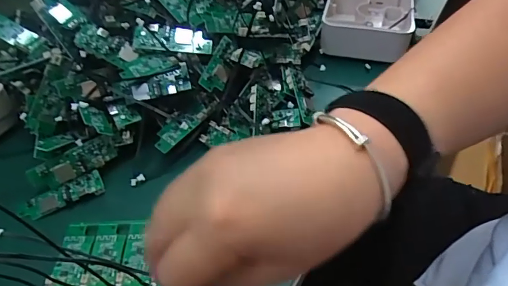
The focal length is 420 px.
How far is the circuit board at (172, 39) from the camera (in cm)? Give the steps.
Edge pixels: (133, 35), (212, 41)
Real size: about 7.3 cm
Size in pixels = sqrt((212 - 133)^2 + (41 - 35)^2) = 79 px
Depth = focal length * real size / size in pixels = 420 * 7.3 / 79 = 38.8 cm
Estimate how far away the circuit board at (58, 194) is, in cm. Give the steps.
Edge pixels: (20, 216), (102, 179)
Real size: about 7.5 cm
Size in pixels = sqrt((102 - 20)^2 + (216 - 179)^2) = 90 px
Depth = focal length * real size / size in pixels = 420 * 7.5 / 90 = 35.0 cm
